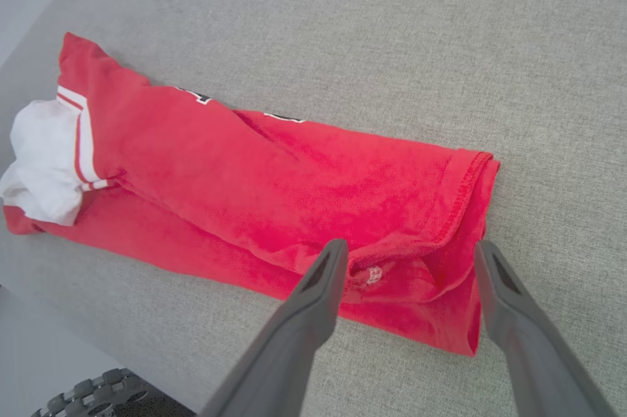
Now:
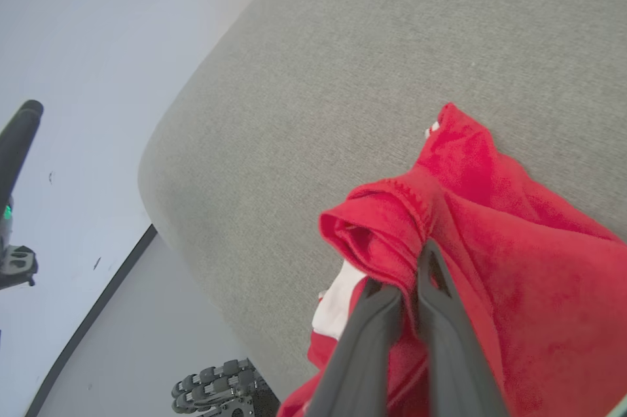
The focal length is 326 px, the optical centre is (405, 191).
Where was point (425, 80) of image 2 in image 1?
[180, 29]
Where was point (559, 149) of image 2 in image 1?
[270, 48]
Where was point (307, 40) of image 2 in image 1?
[87, 27]
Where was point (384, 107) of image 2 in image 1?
[149, 56]
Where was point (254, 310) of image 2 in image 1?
[54, 257]
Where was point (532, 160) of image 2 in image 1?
[253, 60]
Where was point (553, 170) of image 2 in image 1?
[266, 62]
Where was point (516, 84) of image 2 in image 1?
[243, 15]
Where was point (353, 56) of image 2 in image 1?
[125, 27]
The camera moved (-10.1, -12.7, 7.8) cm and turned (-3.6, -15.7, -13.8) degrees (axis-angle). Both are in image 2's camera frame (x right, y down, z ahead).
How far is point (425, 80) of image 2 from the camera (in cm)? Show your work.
Same point in image 1: (180, 29)
Lens distortion: small
Without the rotation = (180, 29) rotated by (3.6, 15.7, 13.8) degrees = (328, -11)
Disparity in x = 328 - 425 = -97 px
Pixels from centre = 328 - 405 = -77 px
Depth = (focal length × move right - pixels from centre × move ahead) / disparity = (326 × (-10.1) - (-77) × 7.8) / (-97) = (-3292.6 - (-600.6)) / (-97) = -2692 / (-97) = 27.8 cm
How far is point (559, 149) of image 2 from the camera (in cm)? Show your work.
Same point in image 1: (270, 48)
Lens distortion: small
Without the rotation = (270, 48) rotated by (3.6, 15.7, 13.8) degrees = (401, 15)
Disparity in x = 401 - 559 = -158 px
Pixels from centre = 401 - 405 = -4 px
Depth = (focal length × move right - pixels from centre × move ahead) / disparity = (326 × (-10.1) - (-4) × 7.8) / (-158) = (-3292.6 - (-31.2)) / (-158) = -3261.4 / (-158) = 20.6 cm
